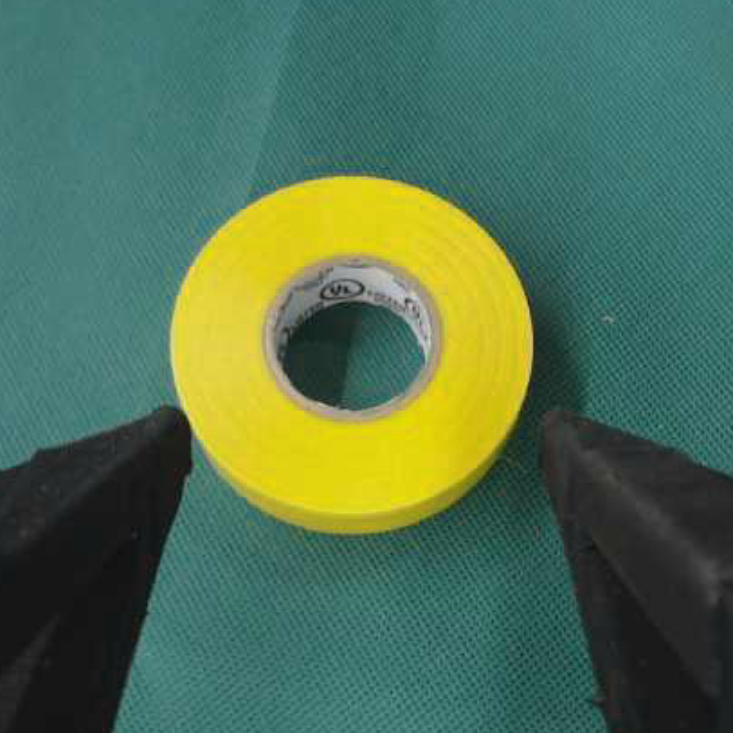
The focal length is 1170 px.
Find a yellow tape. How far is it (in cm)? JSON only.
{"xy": [325, 242], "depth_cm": 24.7}
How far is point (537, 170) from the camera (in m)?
0.28
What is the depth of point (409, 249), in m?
0.25
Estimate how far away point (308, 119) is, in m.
0.28
